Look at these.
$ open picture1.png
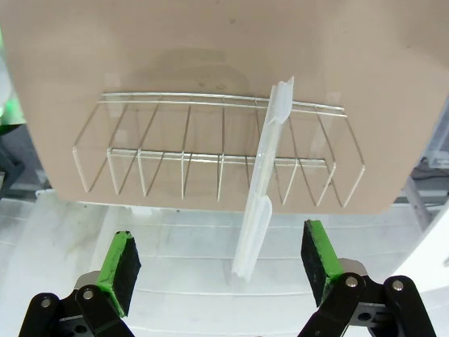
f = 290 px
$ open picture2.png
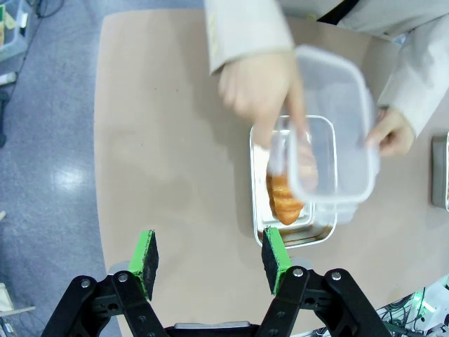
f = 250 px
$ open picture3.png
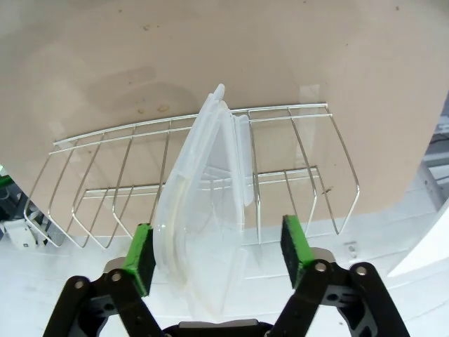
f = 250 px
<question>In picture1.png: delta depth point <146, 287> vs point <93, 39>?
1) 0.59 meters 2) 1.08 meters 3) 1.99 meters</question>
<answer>2</answer>
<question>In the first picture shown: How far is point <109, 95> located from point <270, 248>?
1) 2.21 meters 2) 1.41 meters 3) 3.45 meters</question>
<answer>2</answer>
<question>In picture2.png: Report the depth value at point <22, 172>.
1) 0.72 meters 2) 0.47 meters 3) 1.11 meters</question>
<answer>3</answer>
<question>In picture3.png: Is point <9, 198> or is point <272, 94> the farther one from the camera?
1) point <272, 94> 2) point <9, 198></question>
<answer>2</answer>
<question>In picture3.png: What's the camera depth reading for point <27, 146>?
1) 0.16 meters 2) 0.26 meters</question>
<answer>2</answer>
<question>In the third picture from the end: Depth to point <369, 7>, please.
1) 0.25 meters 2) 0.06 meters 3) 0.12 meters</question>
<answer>1</answer>
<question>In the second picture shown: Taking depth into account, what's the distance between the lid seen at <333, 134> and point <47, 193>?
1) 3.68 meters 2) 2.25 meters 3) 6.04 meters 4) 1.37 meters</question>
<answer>4</answer>
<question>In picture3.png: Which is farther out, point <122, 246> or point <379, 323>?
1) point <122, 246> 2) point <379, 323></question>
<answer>1</answer>
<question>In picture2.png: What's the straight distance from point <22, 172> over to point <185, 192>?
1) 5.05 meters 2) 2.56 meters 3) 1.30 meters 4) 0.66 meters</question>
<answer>3</answer>
